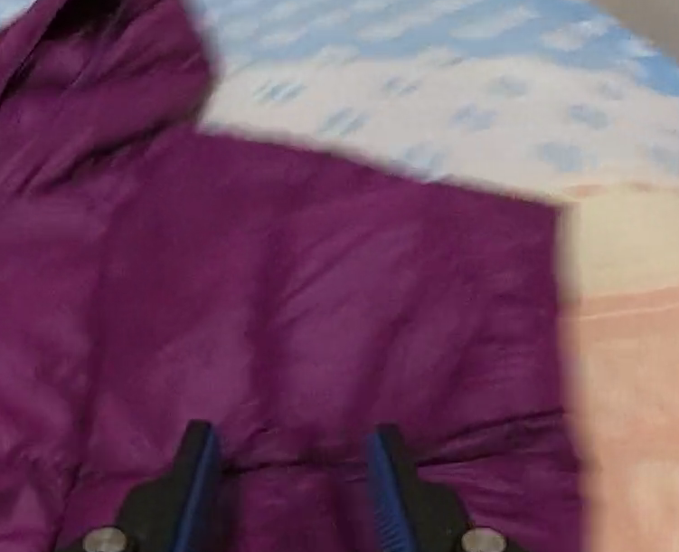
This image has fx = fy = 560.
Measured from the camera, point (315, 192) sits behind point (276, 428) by 7.8 cm.
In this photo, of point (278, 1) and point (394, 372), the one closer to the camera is point (394, 372).
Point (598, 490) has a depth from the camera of 14.1 cm.
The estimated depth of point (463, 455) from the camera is 12.1 cm.
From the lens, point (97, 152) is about 24.0 cm away.
